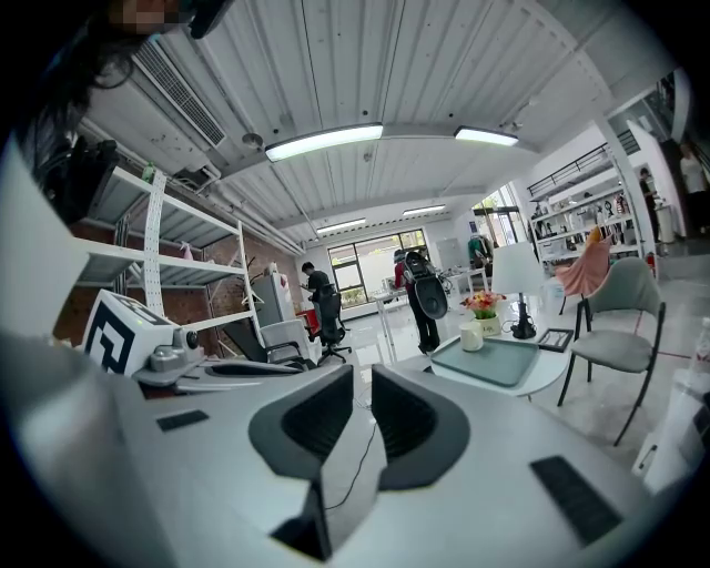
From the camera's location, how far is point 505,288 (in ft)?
1.62

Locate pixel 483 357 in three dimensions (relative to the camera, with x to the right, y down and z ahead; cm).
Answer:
(42.6, 25.8, 47.3)

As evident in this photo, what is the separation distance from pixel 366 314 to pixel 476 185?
15.238 ft

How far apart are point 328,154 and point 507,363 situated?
272.9 cm

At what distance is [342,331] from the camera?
7.947 ft

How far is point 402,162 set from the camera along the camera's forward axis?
245.7 cm

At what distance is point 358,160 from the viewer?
2.24 meters

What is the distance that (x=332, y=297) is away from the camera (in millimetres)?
2362

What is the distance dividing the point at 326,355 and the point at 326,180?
2.85 meters

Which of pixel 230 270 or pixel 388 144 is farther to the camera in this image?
pixel 388 144

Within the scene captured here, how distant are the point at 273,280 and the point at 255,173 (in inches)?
61.41

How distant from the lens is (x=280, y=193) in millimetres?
2536

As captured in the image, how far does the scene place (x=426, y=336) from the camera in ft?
6.36

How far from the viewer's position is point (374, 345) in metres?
2.71

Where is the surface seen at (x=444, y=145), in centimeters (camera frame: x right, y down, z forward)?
(137.2, -220.9, 208.8)

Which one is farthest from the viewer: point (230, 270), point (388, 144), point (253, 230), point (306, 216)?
point (306, 216)

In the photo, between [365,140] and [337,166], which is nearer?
[365,140]

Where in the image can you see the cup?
(475,335)
